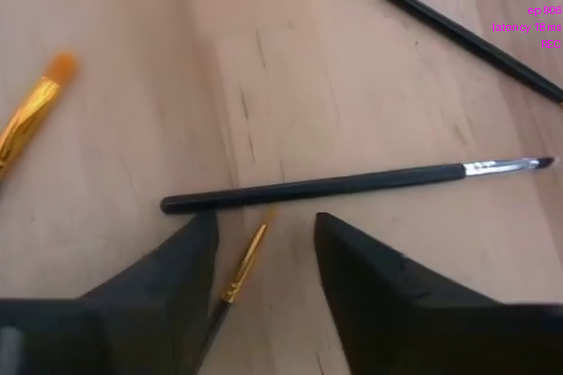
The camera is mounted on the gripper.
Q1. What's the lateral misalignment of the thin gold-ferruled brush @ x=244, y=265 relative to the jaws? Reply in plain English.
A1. The TCP must translate sideways to align with the thin gold-ferruled brush @ x=244, y=265, by 1cm to the left.

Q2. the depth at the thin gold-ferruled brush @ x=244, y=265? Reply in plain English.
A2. Measured from the camera, the thin gold-ferruled brush @ x=244, y=265 is 10cm away.

